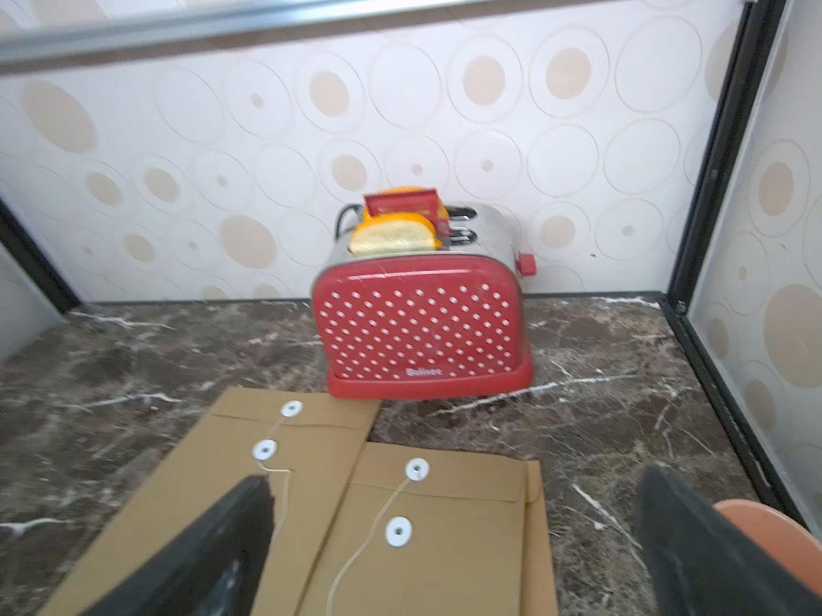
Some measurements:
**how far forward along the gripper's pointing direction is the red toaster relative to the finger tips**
30.1 cm.

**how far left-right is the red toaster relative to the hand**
4.5 cm left.

